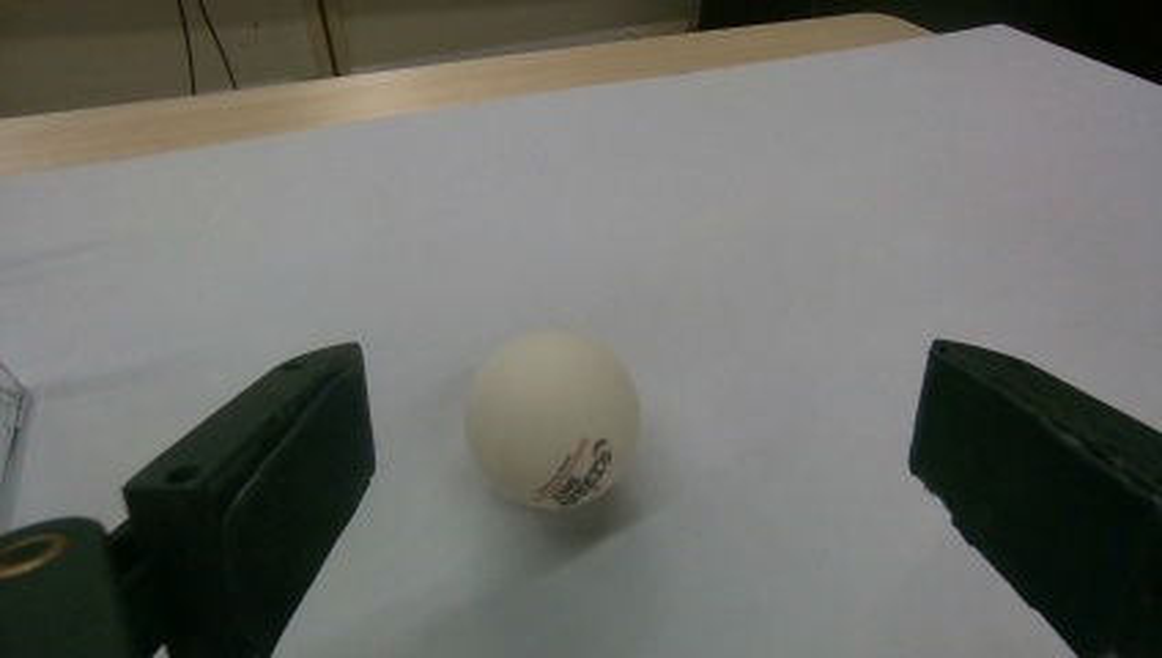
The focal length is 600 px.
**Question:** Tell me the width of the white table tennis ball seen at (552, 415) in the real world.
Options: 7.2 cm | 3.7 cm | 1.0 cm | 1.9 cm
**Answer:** 3.7 cm

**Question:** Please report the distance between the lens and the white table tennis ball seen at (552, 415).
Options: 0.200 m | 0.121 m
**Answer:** 0.121 m

